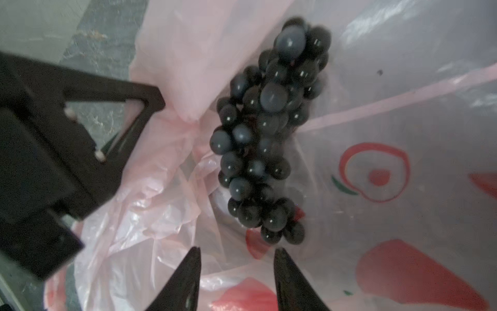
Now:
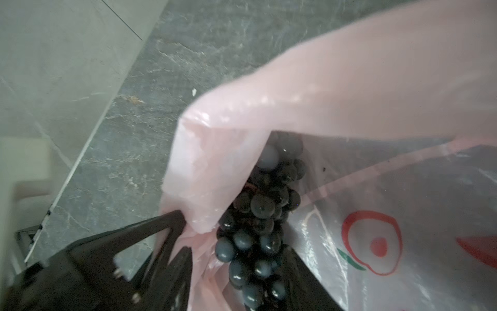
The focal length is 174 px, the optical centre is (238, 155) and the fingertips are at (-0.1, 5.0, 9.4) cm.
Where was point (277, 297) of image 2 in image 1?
[262, 199]
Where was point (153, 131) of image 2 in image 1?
[119, 66]
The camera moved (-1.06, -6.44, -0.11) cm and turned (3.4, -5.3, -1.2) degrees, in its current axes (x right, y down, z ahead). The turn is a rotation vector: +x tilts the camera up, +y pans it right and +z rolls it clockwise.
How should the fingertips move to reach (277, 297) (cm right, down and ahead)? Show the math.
Match in image 1: (262, 199)
Lens distortion: small
With the camera's turn undone = (262, 199) rotated by (-3.4, 5.3, 1.2) degrees = (278, 212)
Disparity in y = 212 - 297 = -85 px
Pixels from centre = 212 - 155 = 57 px
Depth = (focal length * move down - pixels from centre * move ahead) / disparity = (174 * (-6.44) - 57 * (-0.11)) / (-85) = (-1120.56 - (-6.27)) / (-85) = -1114.29 / (-85) = 13.1 cm
Right of the camera ≈ 3.0 cm
Down from the camera ≈ 10.0 cm
Offset = (right, down, depth) - fingertips = (3.0, 10.0, 13.1) - (-0.1, 5.0, 9.4) = (3.1, 5.0, 3.7) cm
Between the fingers? no
